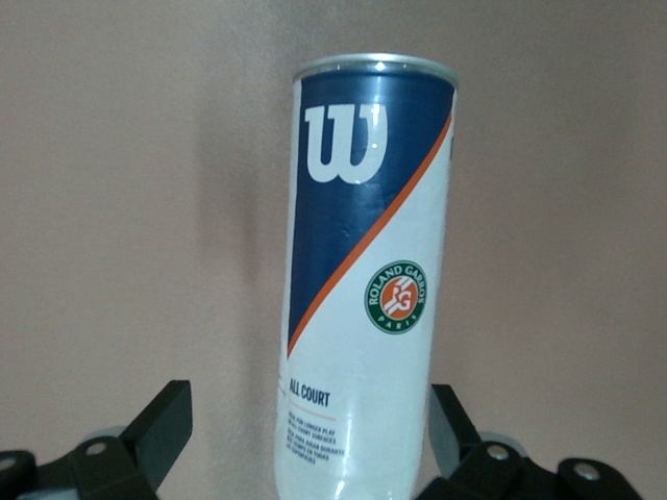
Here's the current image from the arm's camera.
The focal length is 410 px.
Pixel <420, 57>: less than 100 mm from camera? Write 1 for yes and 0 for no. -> 0
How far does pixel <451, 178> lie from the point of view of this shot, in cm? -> 23.1
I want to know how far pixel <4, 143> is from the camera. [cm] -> 22.1
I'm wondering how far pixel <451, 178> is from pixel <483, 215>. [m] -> 0.028
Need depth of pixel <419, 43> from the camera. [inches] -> 8.7
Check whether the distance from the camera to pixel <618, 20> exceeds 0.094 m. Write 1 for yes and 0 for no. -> 1
